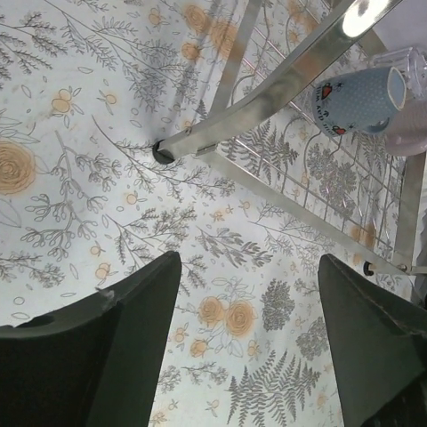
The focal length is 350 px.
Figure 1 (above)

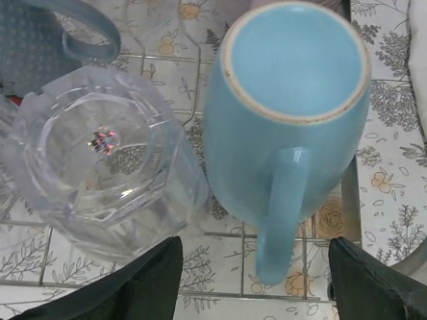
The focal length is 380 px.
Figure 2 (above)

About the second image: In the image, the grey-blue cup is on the left.
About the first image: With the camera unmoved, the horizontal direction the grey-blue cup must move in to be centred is left.
